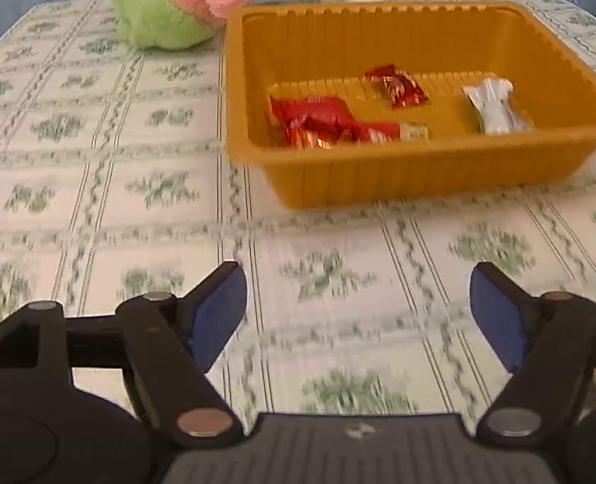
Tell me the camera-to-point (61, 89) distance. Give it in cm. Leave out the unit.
45.6
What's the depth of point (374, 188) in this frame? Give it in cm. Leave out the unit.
32.1
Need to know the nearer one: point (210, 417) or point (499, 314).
point (210, 417)
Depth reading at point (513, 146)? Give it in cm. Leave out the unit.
28.4
